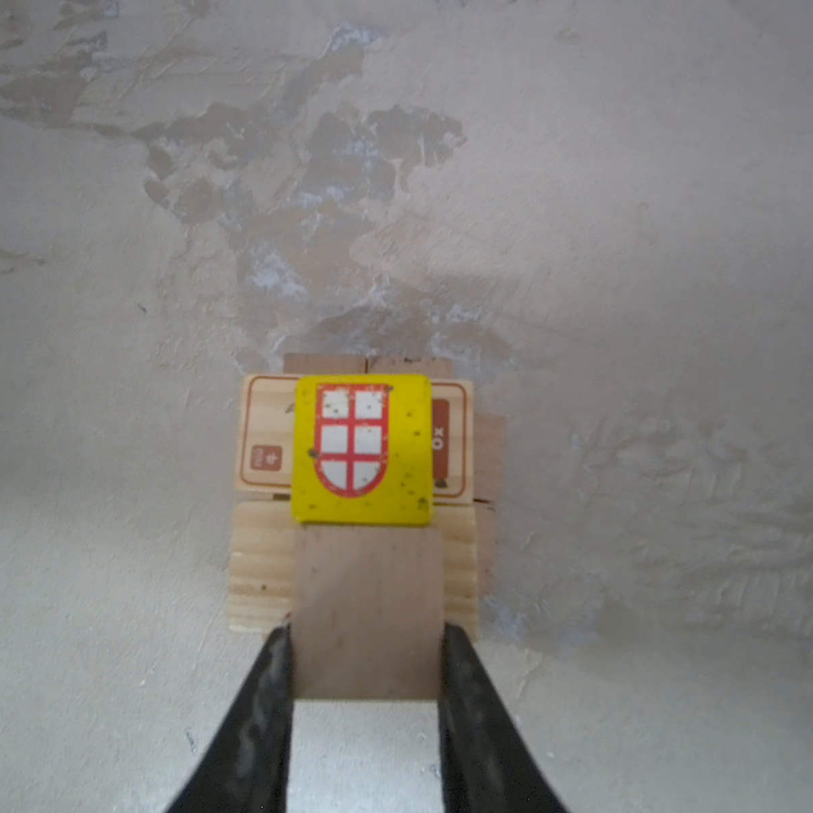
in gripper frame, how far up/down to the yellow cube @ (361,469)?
3.3 centimeters up
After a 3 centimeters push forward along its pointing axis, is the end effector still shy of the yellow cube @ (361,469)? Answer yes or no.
no
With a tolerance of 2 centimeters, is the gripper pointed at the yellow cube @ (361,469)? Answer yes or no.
no
